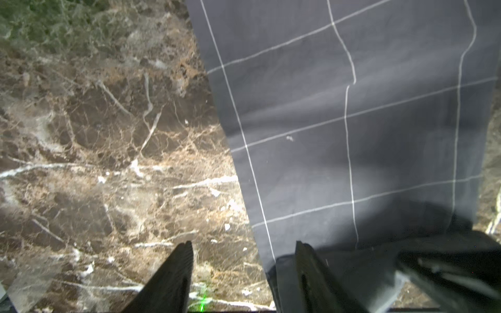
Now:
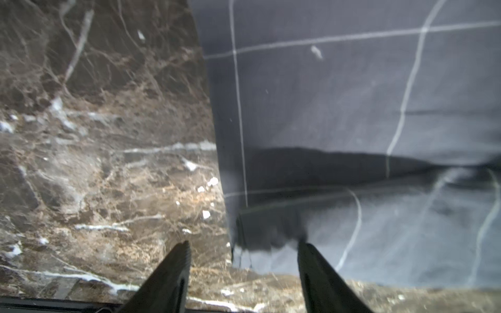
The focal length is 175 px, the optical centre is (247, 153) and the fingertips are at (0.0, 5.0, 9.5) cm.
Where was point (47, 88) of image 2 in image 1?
[130, 154]
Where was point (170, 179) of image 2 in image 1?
[202, 203]
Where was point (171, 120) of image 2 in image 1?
[203, 165]
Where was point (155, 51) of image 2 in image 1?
[194, 128]
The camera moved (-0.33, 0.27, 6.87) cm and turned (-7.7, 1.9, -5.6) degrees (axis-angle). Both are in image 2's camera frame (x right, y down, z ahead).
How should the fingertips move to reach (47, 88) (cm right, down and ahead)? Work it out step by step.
In image 1: (130, 154)
Lens distortion: small
With the camera's turn undone = (130, 154) rotated by (7.7, -1.9, 5.6) degrees = (121, 118)
Disparity in x = 121 − 47 = 74 px
Pixels from centre = 121 − 247 = -126 px
Depth = (focal length × move right − pixels from centre × move ahead) ÷ disparity = (175 × (-0.33) − (-126) × 6.87) ÷ 74 = (-57.75 − (-865.62)) ÷ 74 = 807.87 ÷ 74 = 10.9 cm
Right of the camera ≈ -12.5 cm
Down from the camera ≈ -3.8 cm
From the fingertips = (right, down, depth) − fingertips = (-12.5, -3.8, 10.9) − (0.0, 5.0, 9.5) = (-12.5, -8.8, 1.4) cm
Between the fingers? no
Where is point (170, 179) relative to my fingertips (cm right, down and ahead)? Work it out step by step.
In image 1: (202, 203)
Lens distortion: small
With the camera's turn undone = (202, 203) rotated by (7.7, -1.9, 5.6) degrees = (194, 174)
Disparity in x = 194 − 170 = 24 px
Pixels from centre = 194 − 247 = -53 px
Depth = (focal length × move right − pixels from centre × move ahead) ÷ disparity = (175 × (-0.33) − (-53) × 6.87) ÷ 24 = (-57.75 − (-364.11)) ÷ 24 = 306.36 ÷ 24 = 12.8 cm
Right of the camera = (x − centre x) × depth ÷ focal length = (170 − 247) × 12.8 ÷ 175 = -5.6 cm
Down from the camera = (y − centre y) × depth ÷ focal length = (179 − 153) × 12.8 ÷ 175 = 1.9 cm
From the fingertips = (right, down, depth) − fingertips = (-5.6, 1.9, 12.8) − (0.0, 5.0, 9.5) = (-5.6, -3.1, 3.3) cm
Between the fingers? no
